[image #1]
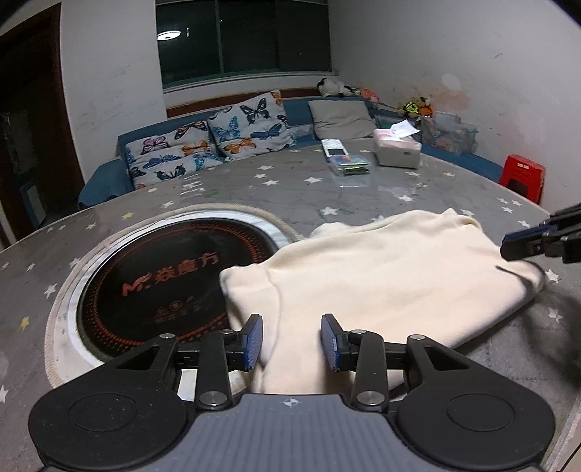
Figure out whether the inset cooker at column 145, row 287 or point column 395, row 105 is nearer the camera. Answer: The inset cooker at column 145, row 287
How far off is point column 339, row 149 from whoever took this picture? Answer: 55.8cm
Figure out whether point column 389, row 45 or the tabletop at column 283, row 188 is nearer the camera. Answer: The tabletop at column 283, row 188
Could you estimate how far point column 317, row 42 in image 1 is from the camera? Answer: 250.7cm
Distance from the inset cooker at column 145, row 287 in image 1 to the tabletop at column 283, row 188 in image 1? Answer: 25.8cm
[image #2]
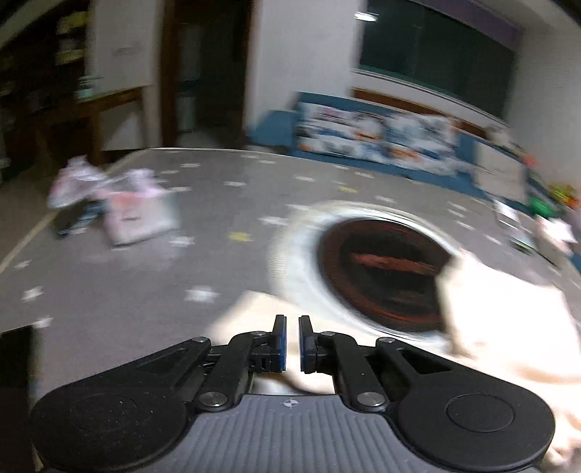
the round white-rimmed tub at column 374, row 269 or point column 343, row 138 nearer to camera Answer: The round white-rimmed tub at column 374, row 269
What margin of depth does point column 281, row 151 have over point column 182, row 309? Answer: 106.9cm
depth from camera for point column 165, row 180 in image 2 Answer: 46.5cm
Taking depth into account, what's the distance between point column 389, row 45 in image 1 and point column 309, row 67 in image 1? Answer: 104.5cm
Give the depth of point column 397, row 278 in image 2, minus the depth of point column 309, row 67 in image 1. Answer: -232.2cm
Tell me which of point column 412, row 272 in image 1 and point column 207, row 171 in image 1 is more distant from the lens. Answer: Point column 207, row 171 in image 1
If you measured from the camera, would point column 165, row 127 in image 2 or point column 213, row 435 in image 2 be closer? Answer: Point column 213, row 435 in image 2
